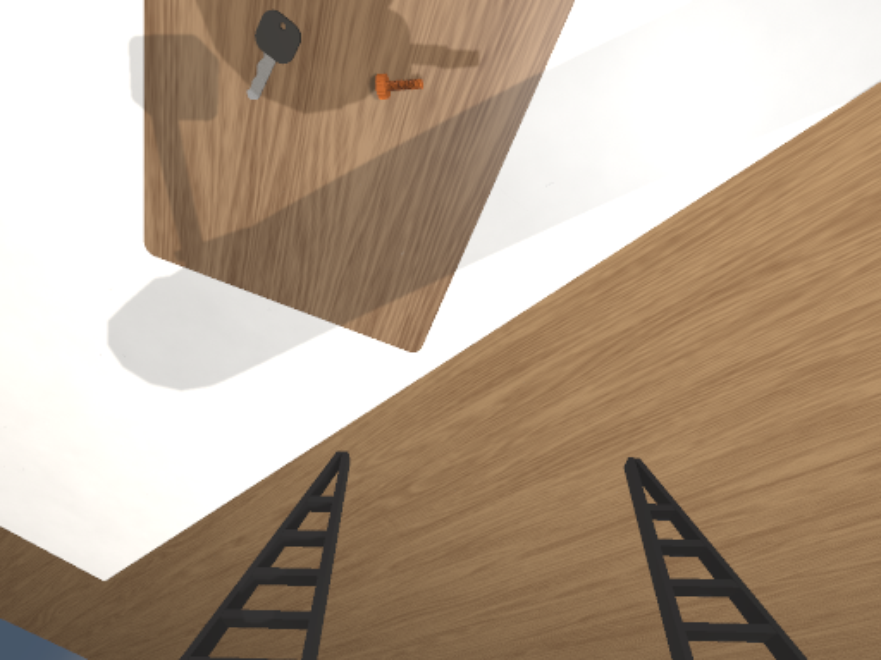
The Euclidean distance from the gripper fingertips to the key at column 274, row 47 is 302 mm.
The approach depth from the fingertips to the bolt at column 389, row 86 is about 257 mm.
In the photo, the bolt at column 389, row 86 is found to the left of the gripper.
